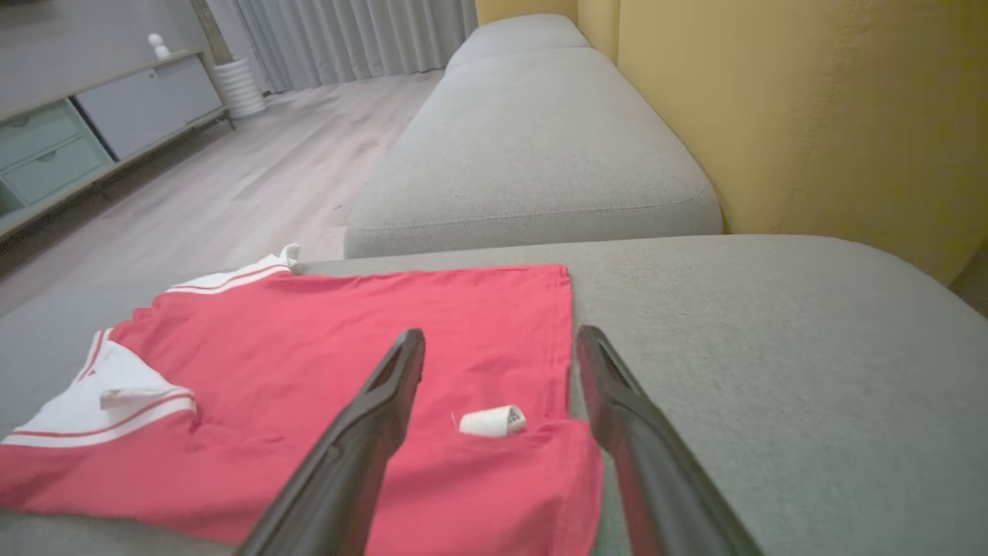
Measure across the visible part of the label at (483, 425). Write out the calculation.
Physical span ≈ 3.6 cm
Edge pixels: (459, 430), (525, 417)
Span in pixels = √((525 - 459)² + (430 - 417)²) = 67 px
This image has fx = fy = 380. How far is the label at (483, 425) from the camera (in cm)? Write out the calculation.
Depth = focal length × physical span / span in pixels = 380 × 3.6 / 67 = 20.4 cm
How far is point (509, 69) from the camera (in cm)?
102.6
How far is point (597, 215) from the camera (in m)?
0.498
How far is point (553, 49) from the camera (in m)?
1.196
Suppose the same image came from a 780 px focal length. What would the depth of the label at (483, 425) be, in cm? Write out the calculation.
Depth = focal length × physical span / span in pixels = 780 × 3.6 / 67 = 41.9 cm
